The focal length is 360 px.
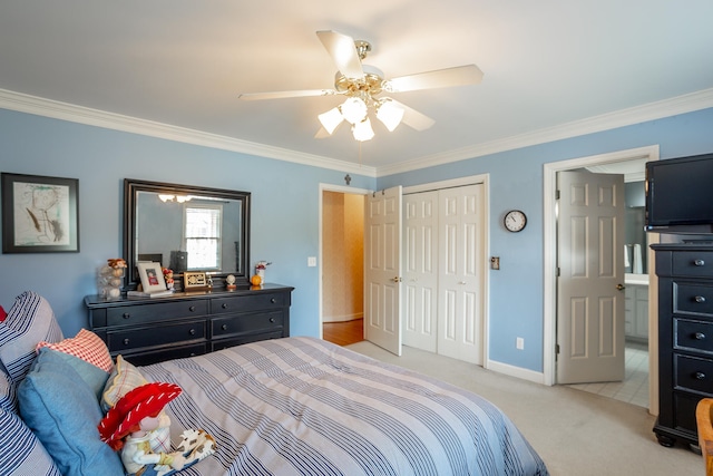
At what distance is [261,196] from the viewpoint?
3.90 metres

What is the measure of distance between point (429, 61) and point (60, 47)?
205 cm

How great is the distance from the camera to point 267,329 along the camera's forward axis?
3389mm

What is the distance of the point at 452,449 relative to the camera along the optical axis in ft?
4.29

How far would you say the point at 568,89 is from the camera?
8.06 ft

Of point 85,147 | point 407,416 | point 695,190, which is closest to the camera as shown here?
point 407,416

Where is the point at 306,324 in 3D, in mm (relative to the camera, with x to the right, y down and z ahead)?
(-591, 1037, 4246)

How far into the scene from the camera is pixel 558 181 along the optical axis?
3391mm

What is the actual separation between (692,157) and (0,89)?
4.75 metres

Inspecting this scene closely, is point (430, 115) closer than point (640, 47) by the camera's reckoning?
No

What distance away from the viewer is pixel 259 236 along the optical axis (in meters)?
3.88

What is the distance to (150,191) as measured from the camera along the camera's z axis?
3146mm

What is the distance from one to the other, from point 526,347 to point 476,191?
5.57ft

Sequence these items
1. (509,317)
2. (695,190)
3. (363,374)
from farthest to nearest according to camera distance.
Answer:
(509,317)
(695,190)
(363,374)

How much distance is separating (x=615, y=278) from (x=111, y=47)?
14.4ft

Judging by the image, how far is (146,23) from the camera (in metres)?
1.74

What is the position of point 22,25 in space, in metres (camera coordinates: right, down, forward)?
(-1.63, -1.04, 1.74)

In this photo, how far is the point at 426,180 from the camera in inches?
175

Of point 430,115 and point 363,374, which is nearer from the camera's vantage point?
point 363,374

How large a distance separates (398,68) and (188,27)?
117 cm

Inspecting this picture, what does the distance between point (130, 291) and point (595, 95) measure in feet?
12.7

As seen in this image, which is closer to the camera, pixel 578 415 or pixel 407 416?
pixel 407 416

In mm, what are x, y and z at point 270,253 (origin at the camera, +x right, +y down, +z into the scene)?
(-960, 173, 3959)
